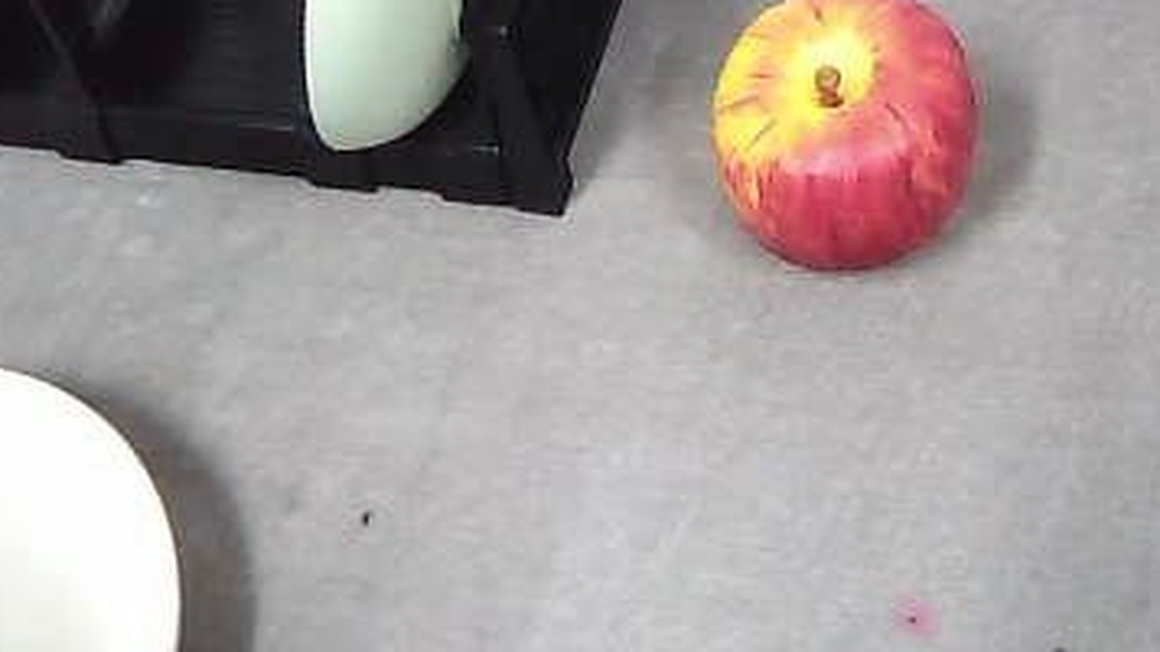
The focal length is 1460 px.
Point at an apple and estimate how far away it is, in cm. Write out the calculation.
Position in the image: (842, 89)
Endpoints: (715, 128), (975, 128)
Size in pixels = 975 - 715 = 260 px
Actual size ≈ 6.7 cm
Distance = focal length · actual size / size in pixels = 1460 · 6.7 / 260 = 37.6 cm
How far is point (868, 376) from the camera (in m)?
0.415
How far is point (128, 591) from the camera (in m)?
0.423
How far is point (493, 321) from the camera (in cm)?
45.2
